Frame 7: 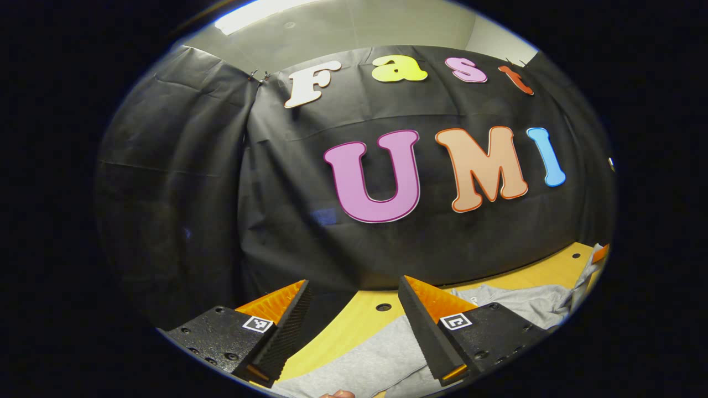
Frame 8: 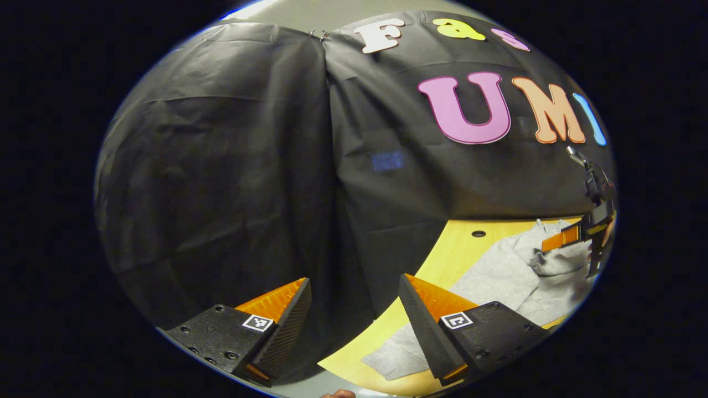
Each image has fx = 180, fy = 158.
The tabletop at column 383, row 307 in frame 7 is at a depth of 50.4 centimetres.
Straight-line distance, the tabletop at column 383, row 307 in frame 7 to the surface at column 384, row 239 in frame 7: 27.9 centimetres.
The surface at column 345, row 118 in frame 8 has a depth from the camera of 66.2 centimetres.
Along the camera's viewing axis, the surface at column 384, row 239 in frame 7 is 58.2 centimetres out.
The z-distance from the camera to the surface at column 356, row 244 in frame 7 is 59.8 centimetres.
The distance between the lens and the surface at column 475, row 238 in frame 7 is 49.0 centimetres.
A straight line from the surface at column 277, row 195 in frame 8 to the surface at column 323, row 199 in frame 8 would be 20.2 centimetres long.
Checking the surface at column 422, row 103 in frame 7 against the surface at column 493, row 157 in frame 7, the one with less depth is the surface at column 493, row 157 in frame 7.
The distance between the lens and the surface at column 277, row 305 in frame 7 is 8.9 centimetres.
